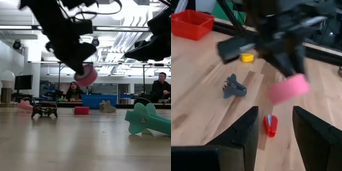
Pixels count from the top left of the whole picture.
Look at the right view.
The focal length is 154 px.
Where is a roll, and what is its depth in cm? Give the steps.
Position in the image: (289, 89)
Endpoints: (284, 79), (291, 98)
Span in pixels = √((291 − 284)² + (98 − 79)²) = 20 px
True span ≈ 2.5 cm
Distance = focal length × true span / span in pixels = 154 × 2.5 / 20 = 19.2 cm
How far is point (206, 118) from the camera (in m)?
0.277
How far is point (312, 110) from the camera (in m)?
0.359
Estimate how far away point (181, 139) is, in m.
0.234
